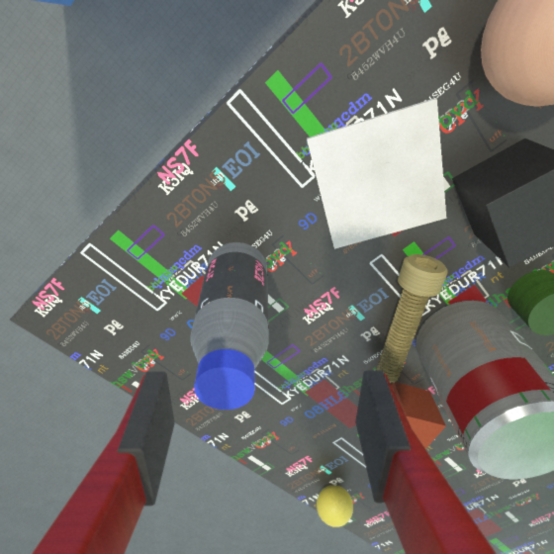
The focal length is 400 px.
Is the bottle at (230, 325) less than 10 centimetres out from the lens?
no

Distance of the block at (419, 412) relative to point (162, 327), in centimetres?
23.1 centimetres

How much farther into the scene does point (93, 158) lie than the ball at (334, 506), in centimetres?
68.7 centimetres

Report the depth value at the block at (419, 412). Report lengths in centimetres.
34.5 centimetres

Determine whether the cylinder at (534, 301) is positioned at a distance of less than 50 centimetres from the camera.
yes

Distance, the bottle at (230, 325) to the ball at (334, 506), in centimetres?
31.1 centimetres

Please verify whether the lens is less than 30 centimetres from point (346, 46).
yes

camera to the tile at (381, 174) distance pls
Report lengths in centimetres.
26.3 centimetres

